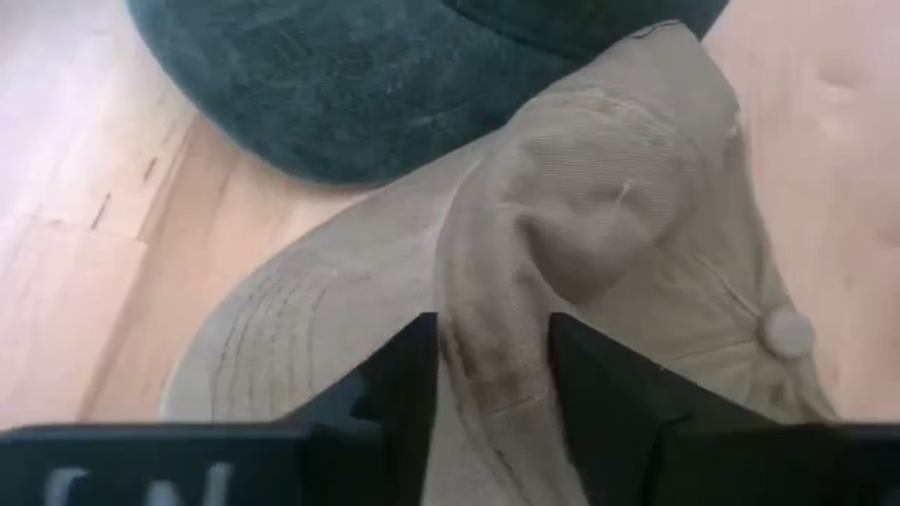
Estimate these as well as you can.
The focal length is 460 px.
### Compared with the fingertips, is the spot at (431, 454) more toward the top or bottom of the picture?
bottom

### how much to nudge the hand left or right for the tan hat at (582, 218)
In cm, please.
2.1 to the right

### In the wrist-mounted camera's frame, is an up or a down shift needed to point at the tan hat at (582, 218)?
up

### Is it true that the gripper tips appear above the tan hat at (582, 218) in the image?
no

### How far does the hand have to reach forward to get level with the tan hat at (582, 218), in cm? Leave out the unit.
1.1

